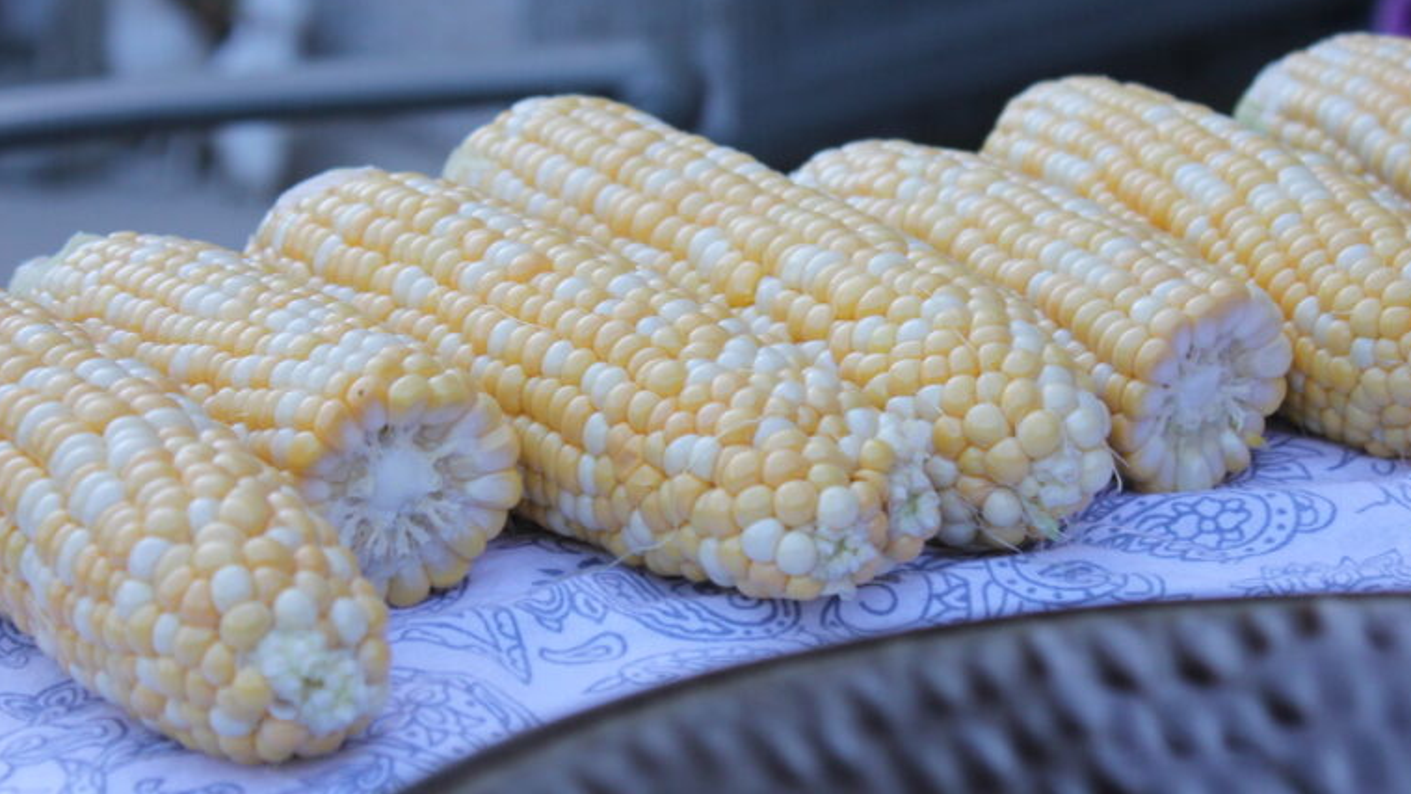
Question: So which is further, the surface at (333, 447) or the surface at (1259, 216)?
Answer: Between the surface at (333, 447) and the surface at (1259, 216), the one lying at greater depth is the surface at (1259, 216).

Question: How distant is the surface at (659, 731) from the corn cob at (627, 387)? I need it in cm.
Answer: The straight-line distance between the corn cob at (627, 387) and the surface at (659, 731) is 15.4 cm.

Question: Say how far the surface at (1259, 216) is from the surface at (333, 447). I need it in cm.
Answer: The Euclidean distance from the surface at (1259, 216) to the surface at (333, 447) measures 23.1 cm.

Question: Looking at this photo, what's the depth of the corn cob at (627, 387)? I need it in cm.
Answer: Measured from the camera, the corn cob at (627, 387) is 67.5 cm away.

